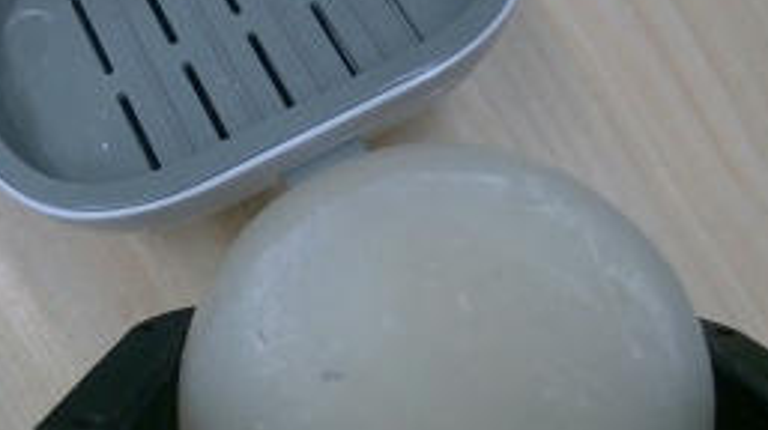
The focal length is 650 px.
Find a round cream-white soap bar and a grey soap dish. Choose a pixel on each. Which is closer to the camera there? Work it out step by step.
Round cream-white soap bar: pixel (446, 386), depth ≈ 7.1 cm
Grey soap dish: pixel (156, 76), depth ≈ 15.5 cm
Comparison: 7.1 < 15.5
Answer: round cream-white soap bar
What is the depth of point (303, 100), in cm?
15.6
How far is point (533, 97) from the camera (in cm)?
19.3
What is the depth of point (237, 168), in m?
0.15
